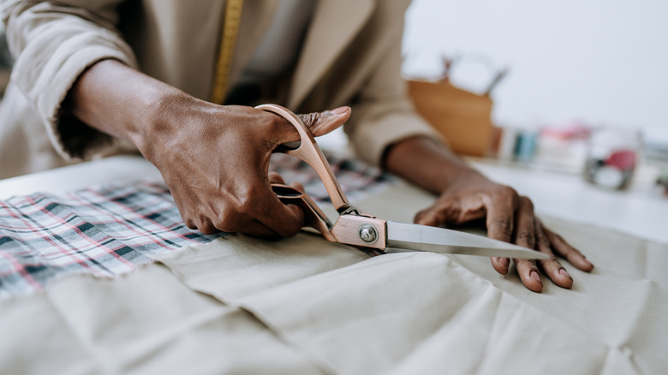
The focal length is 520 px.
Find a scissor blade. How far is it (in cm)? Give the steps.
Location: (452, 241)
Opposite edges: (387, 233), (548, 257)
Span in pixels = √((548 − 387)² + (257 − 233)²) = 163 px
Real span ≈ 10.6 cm
Distance from the camera = focal length × real span / span in pixels = 520 × 10.6 / 163 = 33.8 cm
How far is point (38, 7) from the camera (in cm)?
47.6
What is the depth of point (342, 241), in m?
0.359
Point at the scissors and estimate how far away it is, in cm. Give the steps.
Location: (368, 223)
Opposite edges: (255, 107), (540, 258)
Span in pixels = √((540 − 255)² + (258 − 107)²) = 323 px
Real span ≈ 21.8 cm
Distance from the camera = focal length × real span / span in pixels = 520 × 21.8 / 323 = 35.1 cm
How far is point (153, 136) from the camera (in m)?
0.357
